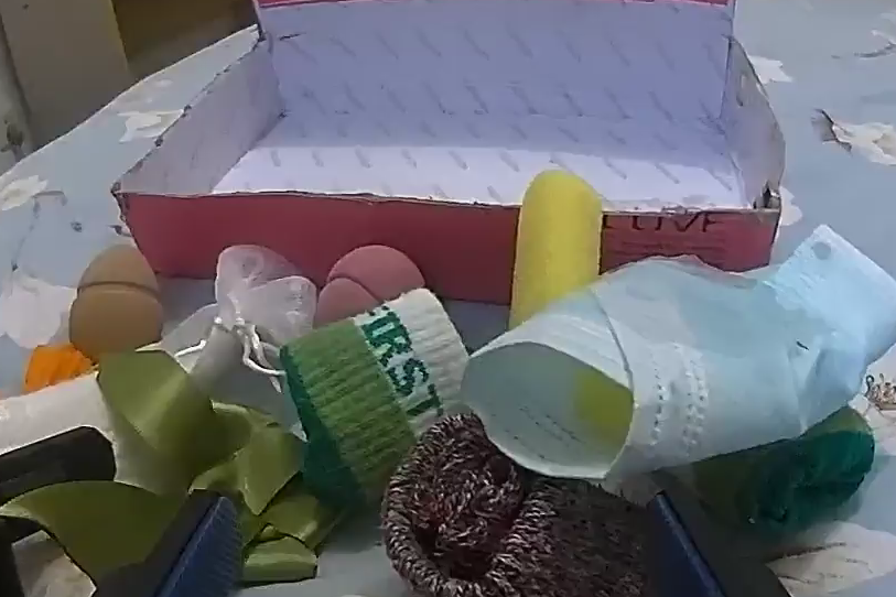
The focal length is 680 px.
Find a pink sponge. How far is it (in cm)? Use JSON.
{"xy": [366, 279], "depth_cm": 22.9}
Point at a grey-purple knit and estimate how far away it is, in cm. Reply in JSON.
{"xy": [538, 567], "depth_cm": 11.9}
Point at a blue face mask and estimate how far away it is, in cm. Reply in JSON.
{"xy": [666, 362], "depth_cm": 12.1}
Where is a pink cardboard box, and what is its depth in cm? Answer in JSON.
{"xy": [397, 105], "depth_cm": 39.7}
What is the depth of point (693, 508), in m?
0.098
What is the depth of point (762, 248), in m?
0.218
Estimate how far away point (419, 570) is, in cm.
12.4
